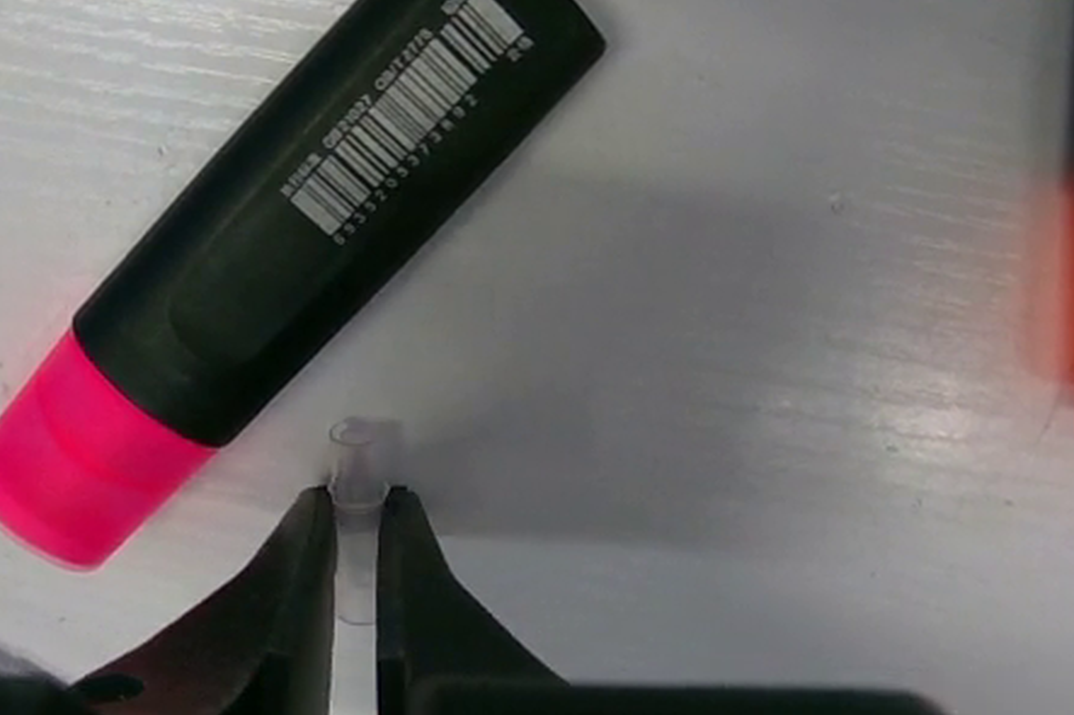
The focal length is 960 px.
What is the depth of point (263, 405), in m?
0.130
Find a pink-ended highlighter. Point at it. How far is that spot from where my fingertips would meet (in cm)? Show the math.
Where the fingertips would meet: pixel (359, 515), depth ≈ 14.9 cm
Pink-ended highlighter: pixel (459, 49), depth ≈ 10.4 cm
Ahead = object depth − fingertip depth = 10.4 − 14.9 = -4.5 cm
Right of the fingertips ≈ 1.3 cm
Down from the fingertips ≈ -5.7 cm
Total distance = √(ahead² + right² + down²) = √((-4.5)² + 1.3² + (-5.7)²) = 7.4 cm
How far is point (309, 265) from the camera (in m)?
0.116
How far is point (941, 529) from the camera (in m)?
0.141
